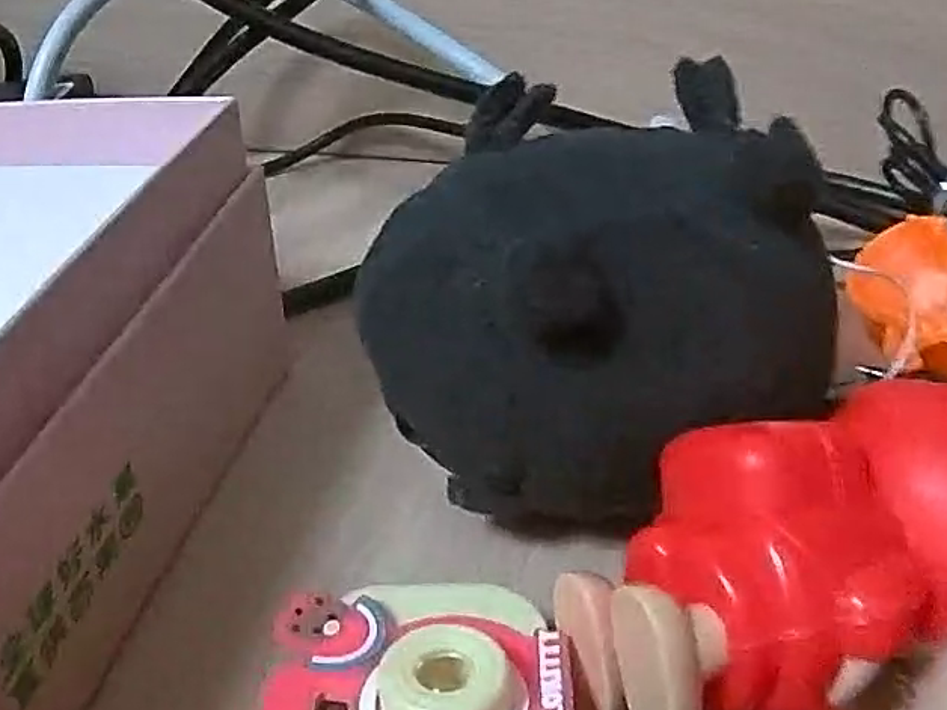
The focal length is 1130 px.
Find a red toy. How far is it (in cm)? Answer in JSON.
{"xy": [807, 550], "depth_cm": 14.3}
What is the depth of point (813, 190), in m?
0.173
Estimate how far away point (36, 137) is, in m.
0.231
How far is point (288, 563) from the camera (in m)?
0.211
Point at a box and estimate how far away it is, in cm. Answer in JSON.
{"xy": [36, 299], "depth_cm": 15.9}
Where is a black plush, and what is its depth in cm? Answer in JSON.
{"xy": [581, 299], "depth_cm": 17.1}
